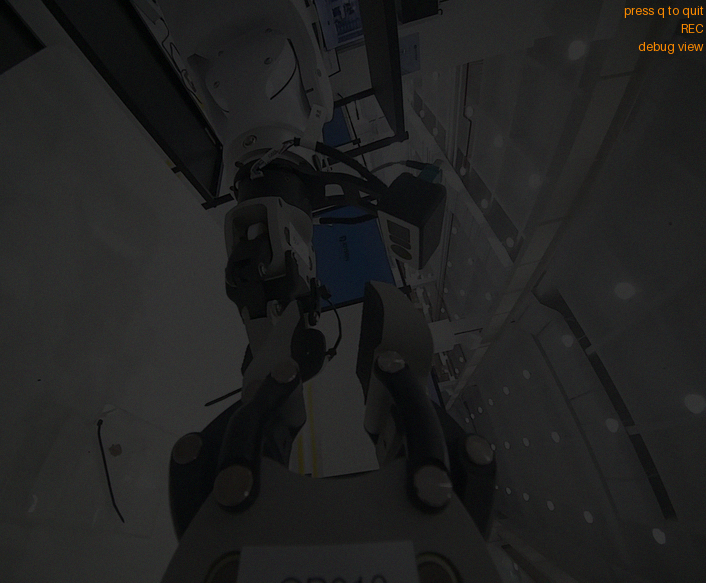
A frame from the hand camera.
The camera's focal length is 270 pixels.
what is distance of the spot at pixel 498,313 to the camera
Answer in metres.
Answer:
approximately 4.30 m
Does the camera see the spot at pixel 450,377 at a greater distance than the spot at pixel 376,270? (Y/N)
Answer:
Y
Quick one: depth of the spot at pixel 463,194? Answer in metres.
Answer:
approximately 4.48 m
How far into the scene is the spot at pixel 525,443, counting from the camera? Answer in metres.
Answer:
approximately 4.78 m
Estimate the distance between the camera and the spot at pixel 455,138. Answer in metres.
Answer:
approximately 4.29 m
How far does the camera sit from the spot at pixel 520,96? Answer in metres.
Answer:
approximately 2.95 m
